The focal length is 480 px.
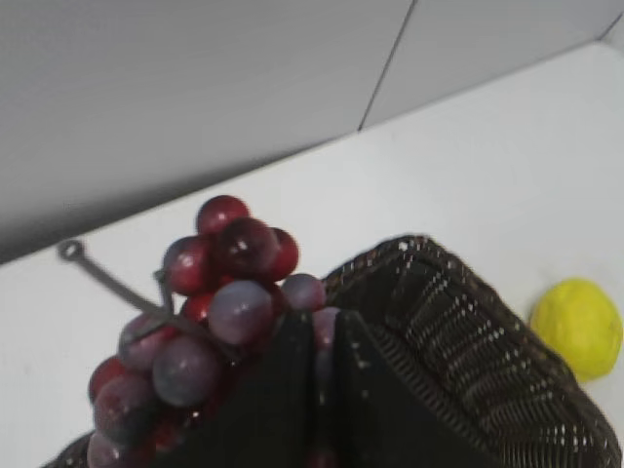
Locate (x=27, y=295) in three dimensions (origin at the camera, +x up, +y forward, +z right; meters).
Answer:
(-0.048, 0.308, -0.183)

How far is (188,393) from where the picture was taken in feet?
0.338

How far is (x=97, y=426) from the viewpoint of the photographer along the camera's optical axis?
0.270 ft

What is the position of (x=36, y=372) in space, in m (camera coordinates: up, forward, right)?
(-0.092, 0.292, -0.169)

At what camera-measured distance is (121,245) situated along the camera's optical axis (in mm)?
336

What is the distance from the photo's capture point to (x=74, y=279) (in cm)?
31.9

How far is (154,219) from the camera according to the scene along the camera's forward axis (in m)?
0.346

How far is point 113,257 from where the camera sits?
0.332 m

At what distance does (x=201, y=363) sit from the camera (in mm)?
105

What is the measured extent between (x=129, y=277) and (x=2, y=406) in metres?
0.101

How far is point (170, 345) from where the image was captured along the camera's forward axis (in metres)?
0.106

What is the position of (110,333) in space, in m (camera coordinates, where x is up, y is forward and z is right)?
(-0.073, 0.310, -0.132)

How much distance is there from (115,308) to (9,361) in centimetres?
6.5

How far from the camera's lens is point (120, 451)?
8.7 cm
